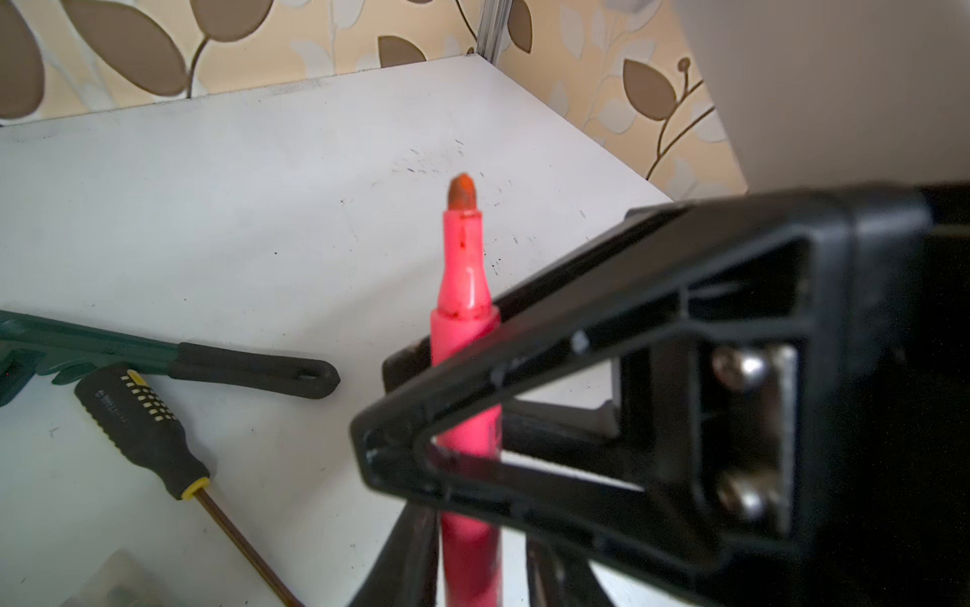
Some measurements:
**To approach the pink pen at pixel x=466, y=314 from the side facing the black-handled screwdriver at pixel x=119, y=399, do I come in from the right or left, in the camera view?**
Left

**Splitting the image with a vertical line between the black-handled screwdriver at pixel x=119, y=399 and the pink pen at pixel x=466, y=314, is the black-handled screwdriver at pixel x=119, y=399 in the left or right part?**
Left

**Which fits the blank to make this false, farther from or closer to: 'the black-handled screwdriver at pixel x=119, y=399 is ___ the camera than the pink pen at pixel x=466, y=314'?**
Closer to

